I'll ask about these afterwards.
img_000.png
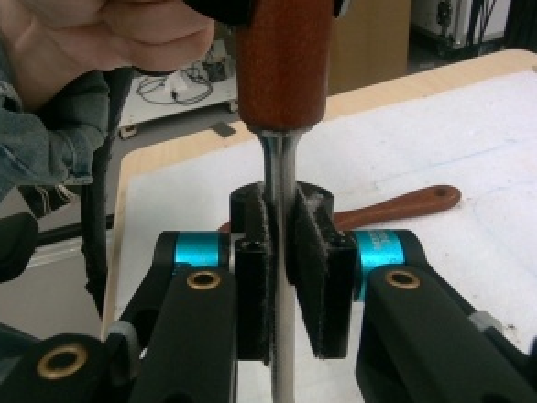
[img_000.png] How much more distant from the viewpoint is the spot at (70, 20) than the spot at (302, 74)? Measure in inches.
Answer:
3
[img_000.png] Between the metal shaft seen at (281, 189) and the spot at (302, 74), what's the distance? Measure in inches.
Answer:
1
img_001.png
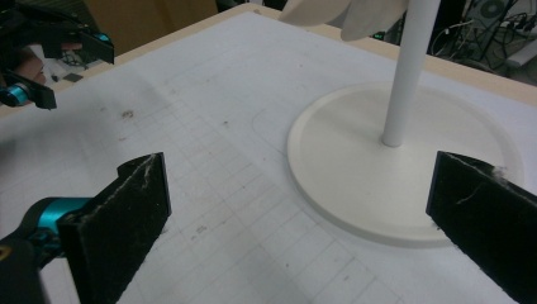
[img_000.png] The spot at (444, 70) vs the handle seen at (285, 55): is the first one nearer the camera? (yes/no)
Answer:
No
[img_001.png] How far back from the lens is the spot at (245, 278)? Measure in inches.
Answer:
8
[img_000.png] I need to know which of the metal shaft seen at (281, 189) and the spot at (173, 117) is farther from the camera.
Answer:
spot at (173, 117)
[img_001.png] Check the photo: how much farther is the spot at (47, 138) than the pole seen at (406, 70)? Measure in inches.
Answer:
7
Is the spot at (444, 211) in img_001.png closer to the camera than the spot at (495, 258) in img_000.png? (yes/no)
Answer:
Yes
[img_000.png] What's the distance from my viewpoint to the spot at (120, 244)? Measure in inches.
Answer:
15
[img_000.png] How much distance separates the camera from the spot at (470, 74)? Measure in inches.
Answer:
22
